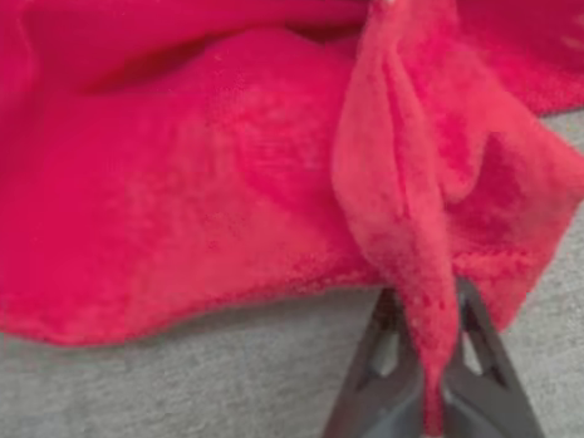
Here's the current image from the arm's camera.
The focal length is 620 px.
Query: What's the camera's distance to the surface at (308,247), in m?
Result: about 0.126 m
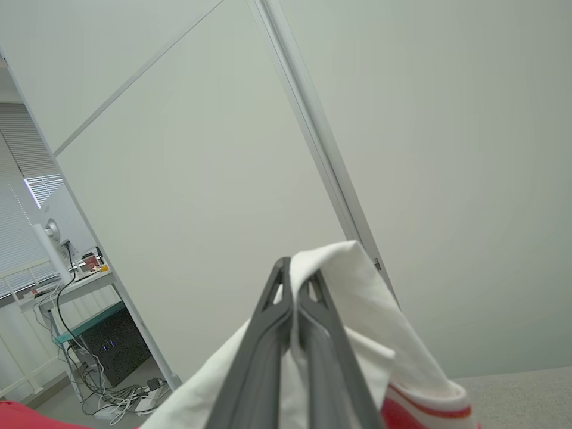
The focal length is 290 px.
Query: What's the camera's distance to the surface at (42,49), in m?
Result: about 1.099 m
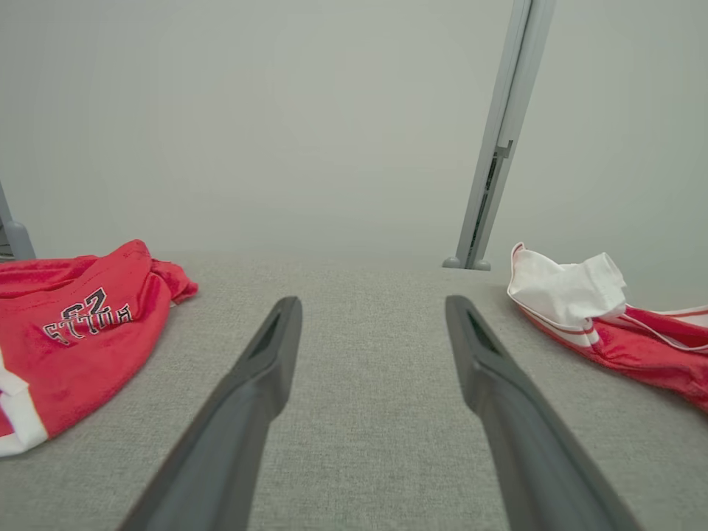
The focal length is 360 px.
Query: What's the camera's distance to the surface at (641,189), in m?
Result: about 0.741 m
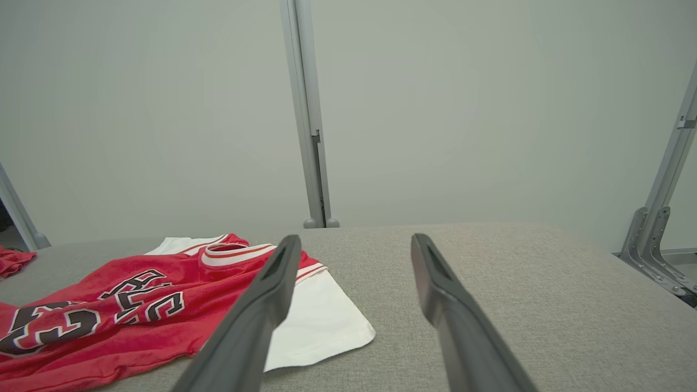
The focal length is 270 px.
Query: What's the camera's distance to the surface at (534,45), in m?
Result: about 0.669 m
